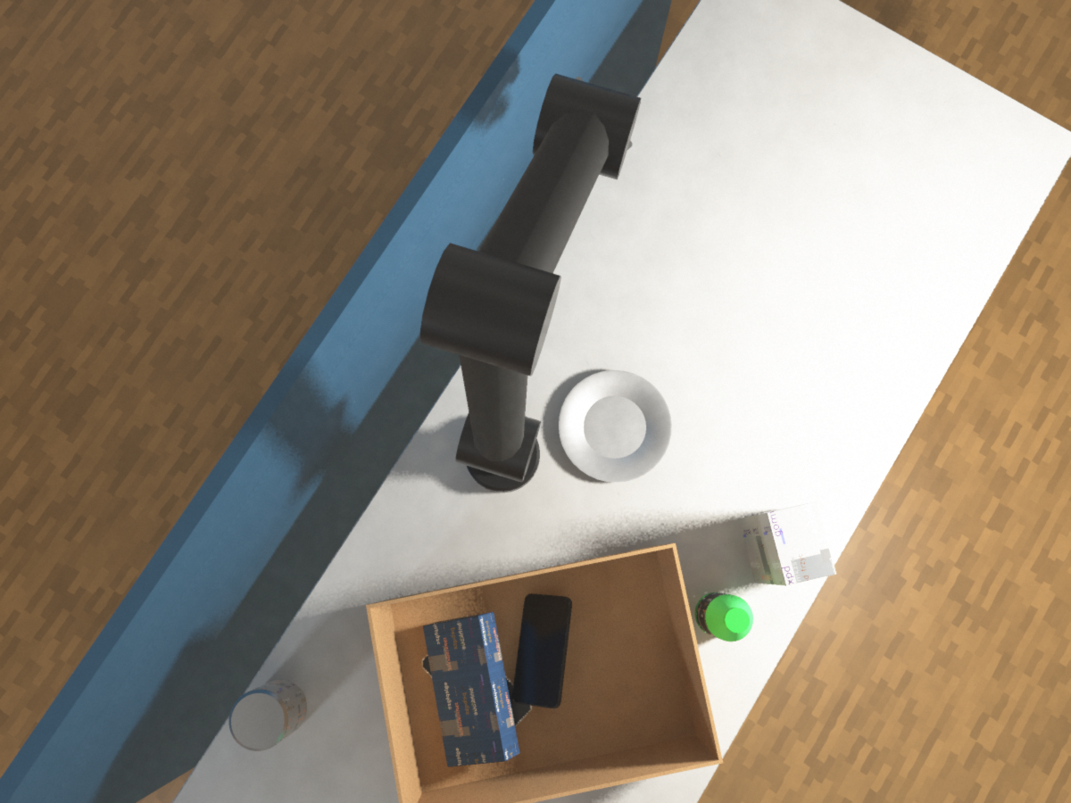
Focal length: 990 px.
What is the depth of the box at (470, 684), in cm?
124.1
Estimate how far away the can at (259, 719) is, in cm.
130.4
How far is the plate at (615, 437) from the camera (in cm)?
137.9
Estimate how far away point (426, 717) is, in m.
1.33
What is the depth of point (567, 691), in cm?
133.6
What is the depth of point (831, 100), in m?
1.47
